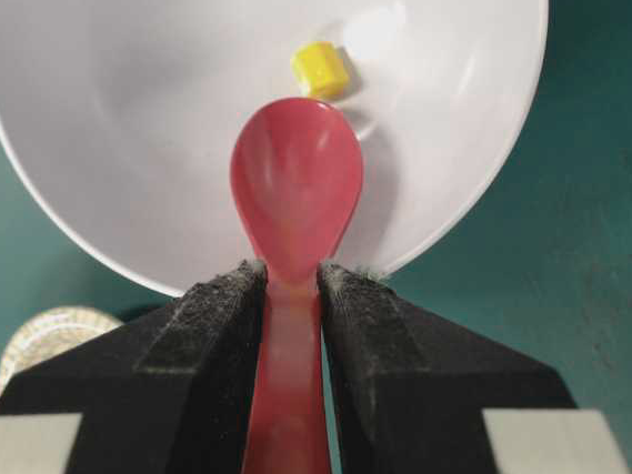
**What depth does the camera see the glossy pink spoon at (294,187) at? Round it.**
approximately 19 cm

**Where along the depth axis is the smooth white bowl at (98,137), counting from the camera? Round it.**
approximately 22 cm

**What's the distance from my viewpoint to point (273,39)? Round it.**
approximately 24 cm

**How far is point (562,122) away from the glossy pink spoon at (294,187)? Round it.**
approximately 10 cm

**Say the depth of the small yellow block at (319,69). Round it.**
approximately 23 cm

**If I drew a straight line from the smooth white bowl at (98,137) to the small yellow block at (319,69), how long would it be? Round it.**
approximately 7 cm

